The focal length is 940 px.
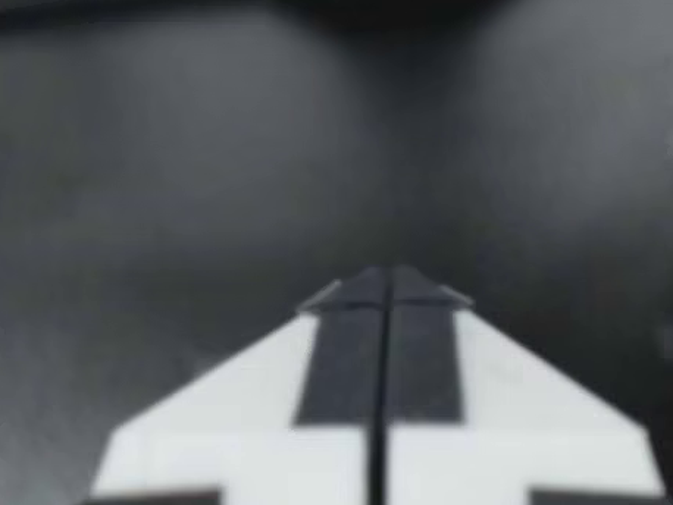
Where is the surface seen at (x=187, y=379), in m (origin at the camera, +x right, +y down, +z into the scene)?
(-0.071, 0.060, 0.445)

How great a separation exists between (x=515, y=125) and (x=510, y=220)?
0.234 ft

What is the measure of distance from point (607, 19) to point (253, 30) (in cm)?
22.3

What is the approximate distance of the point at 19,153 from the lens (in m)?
0.57

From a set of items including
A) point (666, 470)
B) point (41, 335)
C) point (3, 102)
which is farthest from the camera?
point (3, 102)

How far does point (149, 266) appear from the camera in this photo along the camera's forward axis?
0.49 metres

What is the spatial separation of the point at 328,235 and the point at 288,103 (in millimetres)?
112

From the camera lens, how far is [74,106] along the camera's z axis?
59.4 cm

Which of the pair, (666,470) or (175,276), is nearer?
(666,470)

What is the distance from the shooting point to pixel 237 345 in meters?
0.45

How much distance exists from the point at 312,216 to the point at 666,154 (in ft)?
0.62

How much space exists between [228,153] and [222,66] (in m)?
0.08

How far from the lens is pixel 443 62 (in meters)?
0.57

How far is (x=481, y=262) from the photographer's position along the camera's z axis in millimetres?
463

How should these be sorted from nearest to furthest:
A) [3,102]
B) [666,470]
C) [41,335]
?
[666,470]
[41,335]
[3,102]

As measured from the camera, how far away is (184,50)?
61.5cm

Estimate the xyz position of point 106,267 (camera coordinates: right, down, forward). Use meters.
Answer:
(-0.120, 0.008, 0.497)

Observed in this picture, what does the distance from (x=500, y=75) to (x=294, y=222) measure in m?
0.16

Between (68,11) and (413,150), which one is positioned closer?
(413,150)

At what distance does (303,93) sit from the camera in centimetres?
56.8

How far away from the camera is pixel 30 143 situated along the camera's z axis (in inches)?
22.73

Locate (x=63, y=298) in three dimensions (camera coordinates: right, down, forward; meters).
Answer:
(-0.140, 0.024, 0.487)

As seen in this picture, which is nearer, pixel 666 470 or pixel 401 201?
pixel 666 470
